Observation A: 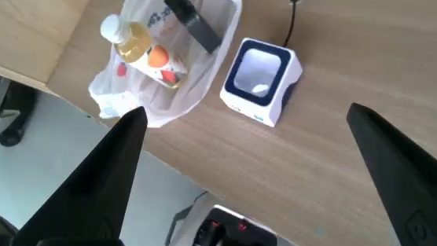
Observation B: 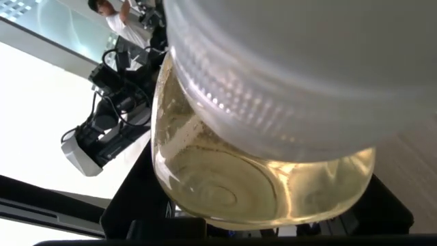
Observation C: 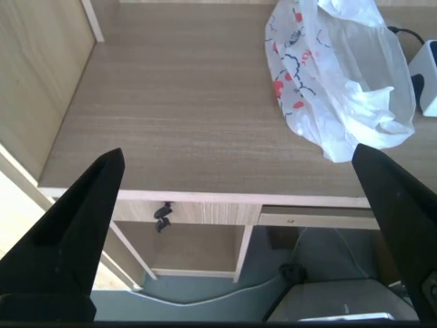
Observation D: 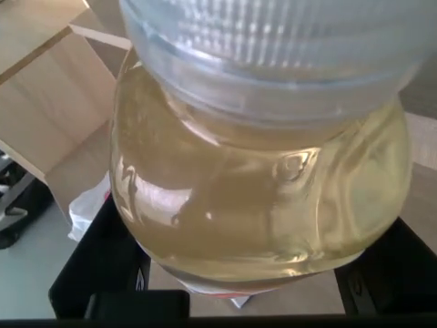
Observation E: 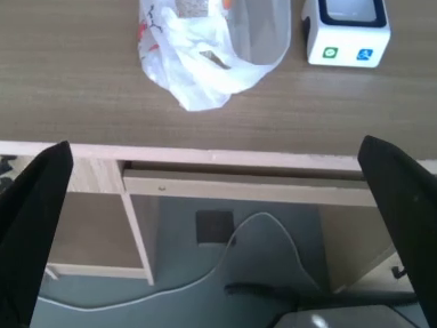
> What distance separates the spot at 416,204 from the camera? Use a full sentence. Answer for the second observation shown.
The picture puts the spot at 416,204 at a depth of 31.5 centimetres.
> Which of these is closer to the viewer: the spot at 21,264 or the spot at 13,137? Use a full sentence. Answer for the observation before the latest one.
Between the spot at 21,264 and the spot at 13,137, the one that comes first in depth is the spot at 13,137.
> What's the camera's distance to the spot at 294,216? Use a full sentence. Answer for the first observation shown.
The camera is separated from the spot at 294,216 by 37.8 centimetres.
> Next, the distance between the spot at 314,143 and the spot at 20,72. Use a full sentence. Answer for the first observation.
A string stretched from the spot at 314,143 to the spot at 20,72 would measure 75.7 centimetres.
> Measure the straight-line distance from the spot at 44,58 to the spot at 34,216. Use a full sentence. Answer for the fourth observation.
The spot at 44,58 and the spot at 34,216 are 149.9 centimetres apart.
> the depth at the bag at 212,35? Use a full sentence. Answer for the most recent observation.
From the lens, the bag at 212,35 is about 37.3 centimetres away.
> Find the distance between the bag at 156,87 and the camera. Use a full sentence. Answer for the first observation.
The distance from the camera to the bag at 156,87 is 53.0 centimetres.
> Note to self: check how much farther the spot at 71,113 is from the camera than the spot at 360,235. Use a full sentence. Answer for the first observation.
Compared with the spot at 360,235, the spot at 71,113 is farther from the lens by 145.9 centimetres.
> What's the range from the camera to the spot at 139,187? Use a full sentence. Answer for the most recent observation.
The camera sees the spot at 139,187 at a depth of 54.0 centimetres.
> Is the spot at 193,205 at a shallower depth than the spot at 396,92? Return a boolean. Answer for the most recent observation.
False
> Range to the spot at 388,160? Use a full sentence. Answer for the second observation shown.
In camera coordinates, the spot at 388,160 has a depth of 36.3 centimetres.
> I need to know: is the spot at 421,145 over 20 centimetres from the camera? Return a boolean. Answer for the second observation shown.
True
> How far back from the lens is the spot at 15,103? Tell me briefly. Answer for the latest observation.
The spot at 15,103 is at a depth of 44.7 centimetres.
